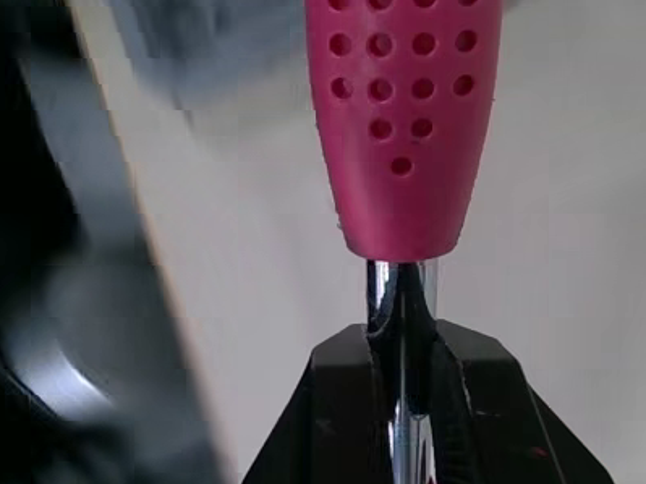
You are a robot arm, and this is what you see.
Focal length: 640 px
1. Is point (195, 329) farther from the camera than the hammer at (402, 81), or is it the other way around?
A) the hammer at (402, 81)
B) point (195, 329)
B
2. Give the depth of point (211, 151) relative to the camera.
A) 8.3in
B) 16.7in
A
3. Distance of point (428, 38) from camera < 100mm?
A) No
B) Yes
B
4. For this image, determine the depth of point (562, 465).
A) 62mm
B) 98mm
A
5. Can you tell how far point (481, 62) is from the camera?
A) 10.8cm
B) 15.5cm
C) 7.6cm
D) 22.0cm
C
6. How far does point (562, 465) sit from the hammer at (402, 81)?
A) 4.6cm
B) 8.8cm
A
